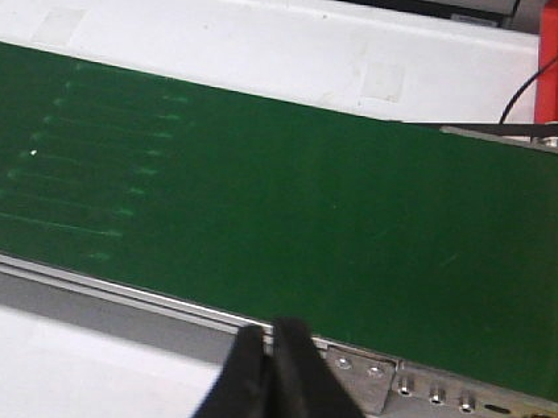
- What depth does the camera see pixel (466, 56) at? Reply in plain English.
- The range from the camera to pixel (466, 56) is 52.8 cm.
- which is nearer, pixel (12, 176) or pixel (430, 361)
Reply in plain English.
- The nearer to the camera, of pixel (12, 176) and pixel (430, 361), is pixel (430, 361).
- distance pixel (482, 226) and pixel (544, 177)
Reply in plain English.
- Going straight from pixel (482, 226) to pixel (544, 177) covers 5.2 cm.
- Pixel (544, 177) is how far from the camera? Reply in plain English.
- Pixel (544, 177) sits 36.8 cm from the camera.
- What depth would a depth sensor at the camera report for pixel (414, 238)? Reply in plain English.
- Pixel (414, 238) appears at a camera distance of 34.6 cm.
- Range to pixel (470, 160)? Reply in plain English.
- The distance from the camera to pixel (470, 160) is 37.5 cm.
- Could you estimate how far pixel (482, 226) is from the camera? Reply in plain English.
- The distance from the camera to pixel (482, 226) is 35.0 cm.
